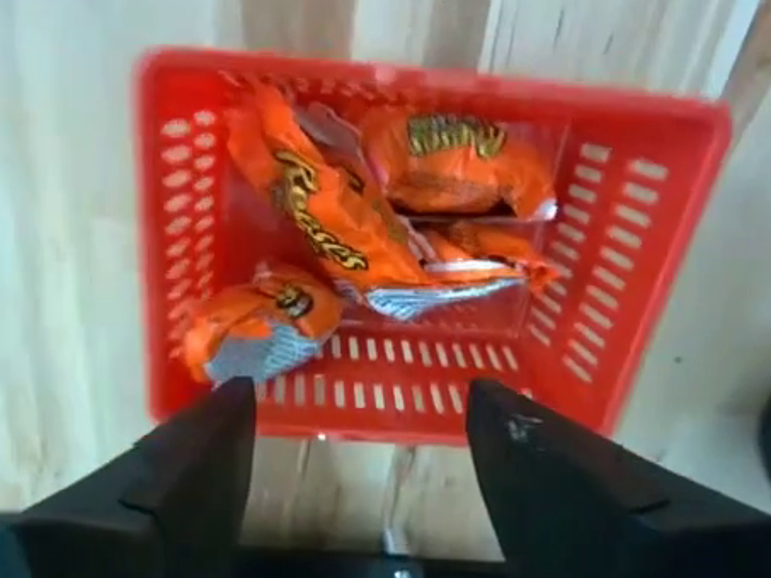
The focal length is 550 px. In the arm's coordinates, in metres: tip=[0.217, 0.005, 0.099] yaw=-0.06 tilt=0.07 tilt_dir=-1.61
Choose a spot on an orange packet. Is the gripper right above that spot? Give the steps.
Orange packet: at (262, 325)
Going straight down, the gripper lands at: (348, 276)
Gap right in the image: about -0.028 m
Gap up in the image: about -0.014 m
Image right, in the arm's axes = (cos(yaw), sin(yaw)) = (cos(-0.06), sin(-0.06)) = (0.998, -0.060)
Image up, in the arm's axes = (-sin(yaw), cos(yaw)) = (0.060, 0.998)
Move = gap right * image right + gap up * image up = -0.028 * (0.998, -0.060) + (-0.014) * (0.060, 0.998) = (-0.029, -0.012) m
Goal = tip + move = (0.217, 0.005) + (-0.029, -0.012) = (0.188, -0.007) m
Length of the move = sqrt((-0.029)^2 + (-0.012)^2) = 0.031 m
Lined up (within 0.02 m)? 0.031 >= 0.02, so no
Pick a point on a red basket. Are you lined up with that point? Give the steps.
Red basket: at (383, 390)
Going straight down, the gripper lands at: (348, 276)
Gap right in the image: about 0.013 m
Gap up in the image: about -0.043 m
Image right, in the arm's axes = (cos(yaw), sin(yaw)) = (cos(-0.06), sin(-0.06)) = (0.998, -0.060)
Image up, in the arm's axes = (-sin(yaw), cos(yaw)) = (0.060, 0.998)
Move = gap right * image right + gap up * image up = 0.013 * (0.998, -0.060) + (-0.043) * (0.060, 0.998) = (0.010, -0.044) m
Goal = tip + move = (0.217, 0.005) + (0.010, -0.044) = (0.227, -0.039) m
Length of the move = sqrt(0.010^2 + (-0.044)^2) = 0.045 m
Lined up (within 0.02 m)? 0.045 >= 0.02, so no
